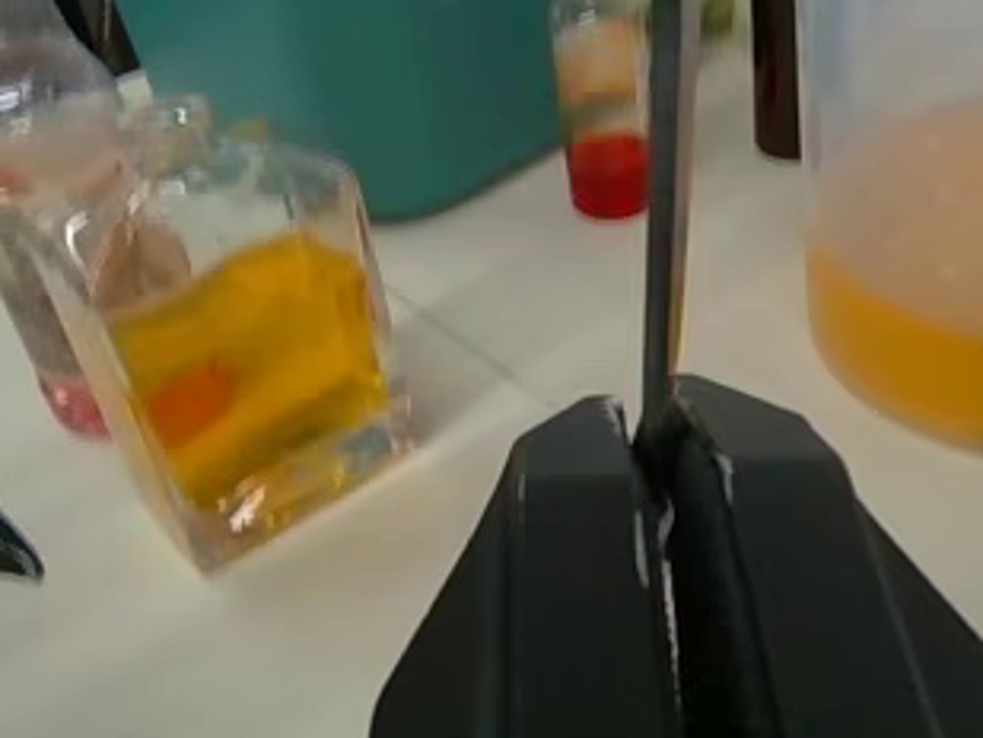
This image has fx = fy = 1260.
Tell me how wide the liquid @ (256, 376) is. Give it in centimeters.
8.0cm
So how far away from us is the liquid @ (256, 376) in this picture, in centimeters?
38.9cm
